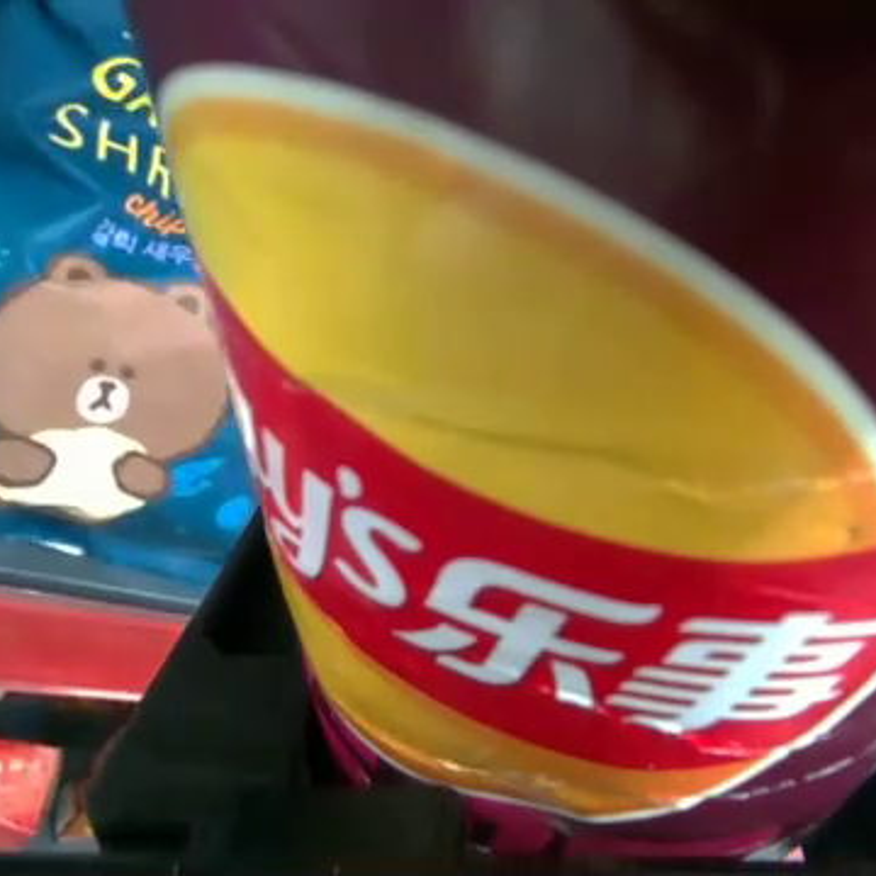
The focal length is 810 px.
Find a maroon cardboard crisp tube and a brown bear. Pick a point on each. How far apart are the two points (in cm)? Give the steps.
Maroon cardboard crisp tube: at (736, 293), depth ≈ 3.9 cm
Brown bear: at (98, 363), depth ≈ 26.3 cm
Difference across the image ≈ 14.0 cm
Depth difference = 26.3 - 3.9 = 22.4 cm
Straight-line distance = sqrt(difference across the image^2 + depth difference^2) = sqrt(14.0^2 + 22.4^2) = 26.4 cm
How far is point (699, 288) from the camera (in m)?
0.039
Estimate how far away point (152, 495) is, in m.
0.290
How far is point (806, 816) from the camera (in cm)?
7.4
